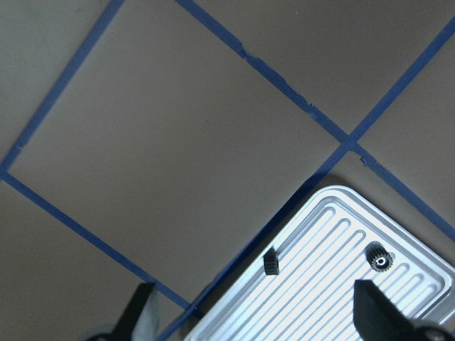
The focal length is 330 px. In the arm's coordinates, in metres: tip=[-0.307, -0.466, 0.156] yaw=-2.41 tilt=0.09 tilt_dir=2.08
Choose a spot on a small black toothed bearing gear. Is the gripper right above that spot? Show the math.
Small black toothed bearing gear: pixel (379, 259)
Where the gripper would land: (244, 195)
Gap right in the image: about 0.132 m
Gap up in the image: about -0.066 m
Image right, in the arm's axes = (cos(yaw), sin(yaw)) = (cos(-2.41), sin(-2.41)) = (-0.744, -0.668)
Image up, in the arm's axes = (-sin(yaw), cos(yaw)) = (0.668, -0.744)
Move = gap right * image right + gap up * image up = 0.132 * (-0.744, -0.668) + (-0.066) * (0.668, -0.744) = (-0.142, -0.039) m
Target = tip + move = (-0.307, -0.466) + (-0.142, -0.039) = (-0.449, -0.505) m
Distance to move = sqrt((-0.142)^2 + (-0.039)^2) = 0.147 m
Lined up (within 0.02 m)? 0.147 >= 0.02, so no
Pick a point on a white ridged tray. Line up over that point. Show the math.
White ridged tray: pixel (303, 303)
Where the gripper would land: (244, 195)
Gap right in the image: about 0.061 m
Gap up in the image: about -0.121 m
Image right, in the arm's axes = (cos(yaw), sin(yaw)) = (cos(-2.41), sin(-2.41)) = (-0.744, -0.668)
Image up, in the arm's axes = (-sin(yaw), cos(yaw)) = (0.668, -0.744)
Move = gap right * image right + gap up * image up = 0.061 * (-0.744, -0.668) + (-0.121) * (0.668, -0.744) = (-0.126, 0.049) m
Target = tip + move = (-0.307, -0.466) + (-0.126, 0.049) = (-0.433, -0.417) m
Distance to move = sqrt((-0.126)^2 + 0.049^2) = 0.135 m
Lined up before the move (within 0.02 m)? 0.135 >= 0.02, so no
